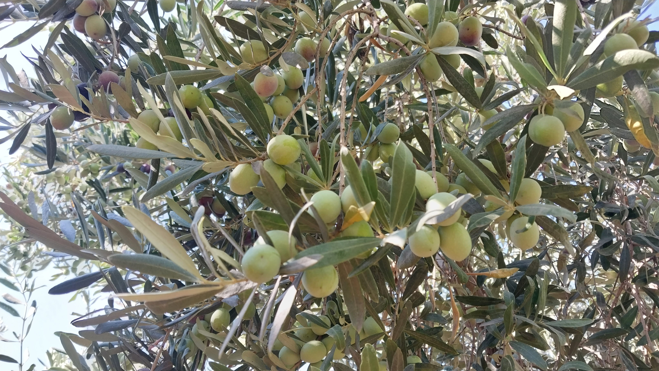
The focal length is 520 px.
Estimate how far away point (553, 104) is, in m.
0.359
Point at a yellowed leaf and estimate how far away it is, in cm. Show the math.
Position in the image: (174, 292)
Edges: (117, 296), (230, 282)
Span in pixels = √((230 - 117)² + (296 - 282)²) = 114 px
Real span ≈ 5.6 cm
Distance = focal length × real span / span in pixels = 520 × 5.6 / 114 = 25.5 cm
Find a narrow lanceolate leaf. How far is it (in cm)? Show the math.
Position in the image: (151, 265)
Edges: (109, 256), (198, 279)
Span in pixels = √((198 - 109)² + (279 - 256)²) = 92 px
Real span ≈ 5.1 cm
Distance = focal length × real span / span in pixels = 520 × 5.1 / 92 = 28.8 cm
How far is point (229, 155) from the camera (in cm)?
37.6
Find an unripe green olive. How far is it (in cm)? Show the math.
Position in the image: (261, 263)
Edges: (245, 276), (276, 250)
Span in pixels = √((276 - 245)² + (276 - 250)²) = 40 px
Real span ≈ 2.0 cm
Distance = focal length × real span / span in pixels = 520 × 2.0 / 40 = 26.0 cm
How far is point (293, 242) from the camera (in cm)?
28.2
